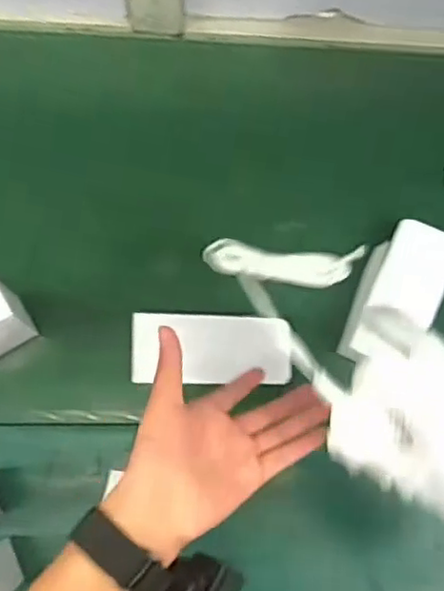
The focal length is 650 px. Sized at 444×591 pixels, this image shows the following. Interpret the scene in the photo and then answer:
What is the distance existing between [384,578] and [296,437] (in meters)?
0.293

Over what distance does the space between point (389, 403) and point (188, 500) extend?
0.423 ft

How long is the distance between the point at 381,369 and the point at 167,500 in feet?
0.468

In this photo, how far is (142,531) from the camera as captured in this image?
14.01 inches

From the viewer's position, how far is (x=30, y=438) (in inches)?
25.15

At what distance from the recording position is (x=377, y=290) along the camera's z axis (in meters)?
0.615

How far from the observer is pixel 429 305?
60.5 cm

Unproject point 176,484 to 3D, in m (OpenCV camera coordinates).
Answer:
(-0.026, 0.111, 0.370)

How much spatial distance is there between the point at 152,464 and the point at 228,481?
0.052 metres

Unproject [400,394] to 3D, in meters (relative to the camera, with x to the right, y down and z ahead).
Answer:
(0.094, 0.053, 0.333)

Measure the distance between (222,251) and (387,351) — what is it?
15.0cm

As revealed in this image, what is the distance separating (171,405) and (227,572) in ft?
0.338

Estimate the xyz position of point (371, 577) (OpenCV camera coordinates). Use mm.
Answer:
(151, 287, 624)

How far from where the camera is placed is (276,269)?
0.441 m

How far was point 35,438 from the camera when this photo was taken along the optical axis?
2.097 feet

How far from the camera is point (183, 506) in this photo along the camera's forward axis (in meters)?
0.367

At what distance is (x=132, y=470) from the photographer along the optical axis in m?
0.371

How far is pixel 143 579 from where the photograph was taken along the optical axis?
1.157 ft
